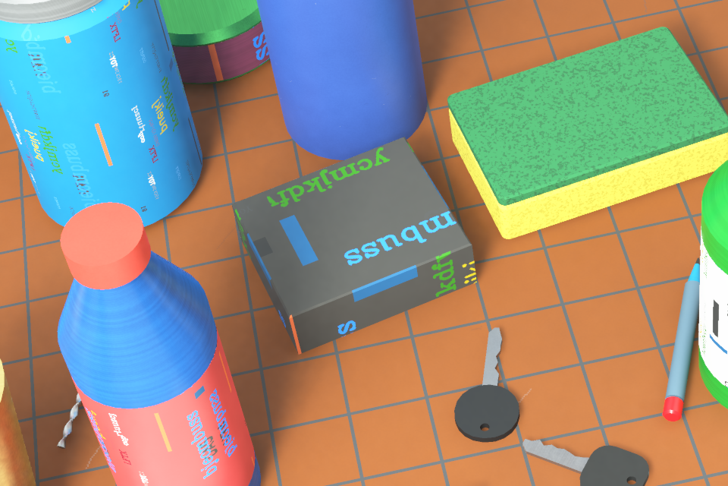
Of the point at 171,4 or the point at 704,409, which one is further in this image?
the point at 171,4

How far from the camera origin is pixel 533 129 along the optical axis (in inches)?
32.63

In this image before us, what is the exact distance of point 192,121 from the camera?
860 millimetres

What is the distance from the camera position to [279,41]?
829 mm

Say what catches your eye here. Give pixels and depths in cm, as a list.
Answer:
- box (354, 244): 80.0 cm
- sponge (588, 131): 82.3 cm

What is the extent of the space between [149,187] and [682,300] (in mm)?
252

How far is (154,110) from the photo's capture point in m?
0.814

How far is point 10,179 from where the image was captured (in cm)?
89.4

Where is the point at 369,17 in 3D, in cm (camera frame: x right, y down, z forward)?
(0.3, -10.2, 80.9)

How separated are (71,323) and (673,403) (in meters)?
0.255

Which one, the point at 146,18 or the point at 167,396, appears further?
the point at 146,18

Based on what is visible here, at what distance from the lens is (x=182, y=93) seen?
84.0cm

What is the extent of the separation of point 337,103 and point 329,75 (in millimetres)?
18

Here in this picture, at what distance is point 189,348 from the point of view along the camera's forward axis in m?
0.660

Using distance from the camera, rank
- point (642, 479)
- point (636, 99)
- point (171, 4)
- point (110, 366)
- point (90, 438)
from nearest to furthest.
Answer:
point (110, 366) → point (642, 479) → point (90, 438) → point (636, 99) → point (171, 4)

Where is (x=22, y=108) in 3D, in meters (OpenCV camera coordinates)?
(-0.152, -0.060, 0.798)

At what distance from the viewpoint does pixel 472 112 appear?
2.760 feet

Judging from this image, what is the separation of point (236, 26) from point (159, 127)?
9.8 centimetres
